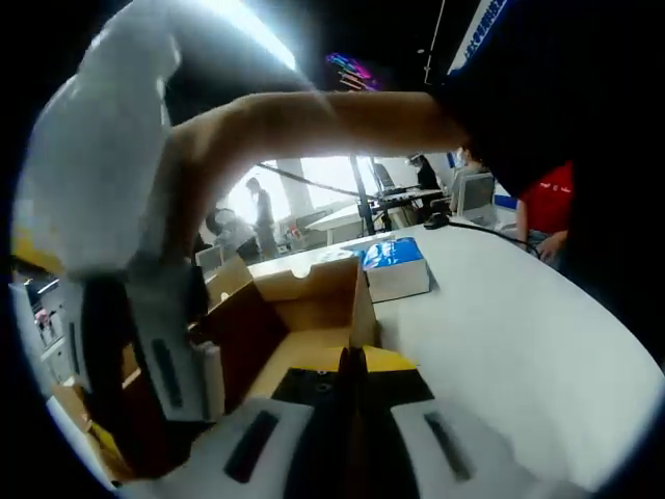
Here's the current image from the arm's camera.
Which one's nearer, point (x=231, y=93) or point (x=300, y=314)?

Point (x=300, y=314)

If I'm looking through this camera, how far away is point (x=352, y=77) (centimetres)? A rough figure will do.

About 80 cm

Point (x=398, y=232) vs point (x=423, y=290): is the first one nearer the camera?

Nope

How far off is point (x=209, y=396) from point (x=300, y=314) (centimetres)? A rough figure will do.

About 24 cm

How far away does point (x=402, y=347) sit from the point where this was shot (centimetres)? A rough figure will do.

About 22 cm

